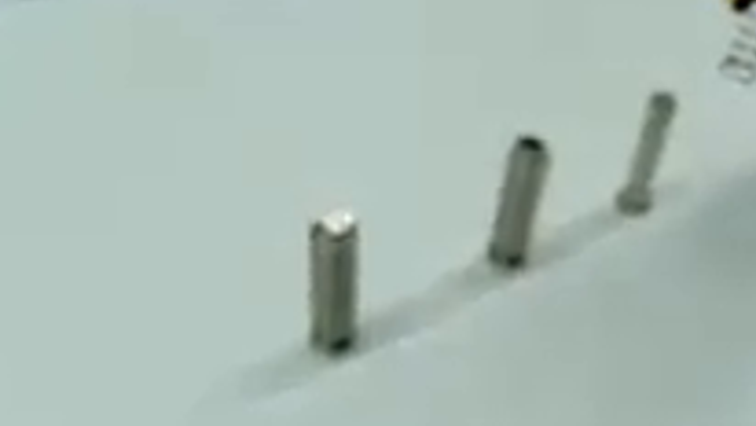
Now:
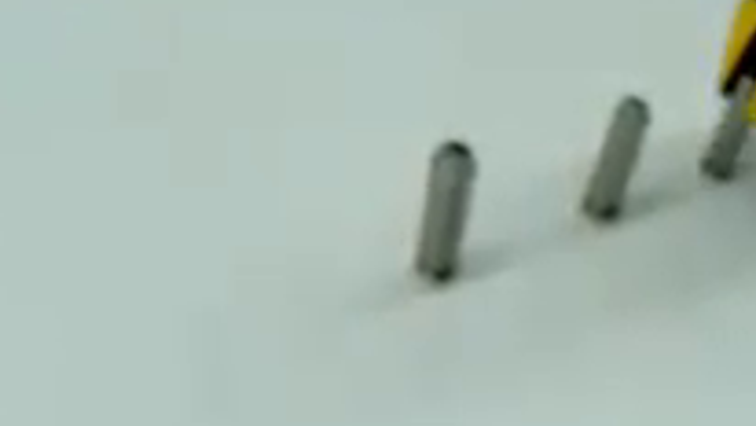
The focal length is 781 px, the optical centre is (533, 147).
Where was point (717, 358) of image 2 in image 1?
[651, 409]
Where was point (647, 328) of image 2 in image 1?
[573, 384]
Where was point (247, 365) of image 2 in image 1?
out of view
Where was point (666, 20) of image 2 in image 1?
[579, 39]
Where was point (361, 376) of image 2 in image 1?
out of view
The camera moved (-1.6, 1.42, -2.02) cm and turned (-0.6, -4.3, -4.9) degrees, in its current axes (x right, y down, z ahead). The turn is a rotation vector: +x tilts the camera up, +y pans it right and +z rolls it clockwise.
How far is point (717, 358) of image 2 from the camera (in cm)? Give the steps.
In image 1: (651, 409)
Lens distortion: too large to triangulate
Depth by eye ≈ 27.8 cm
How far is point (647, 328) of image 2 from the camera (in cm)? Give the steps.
In image 1: (573, 384)
Lens distortion: too large to triangulate
Depth by eye ≈ 28.4 cm
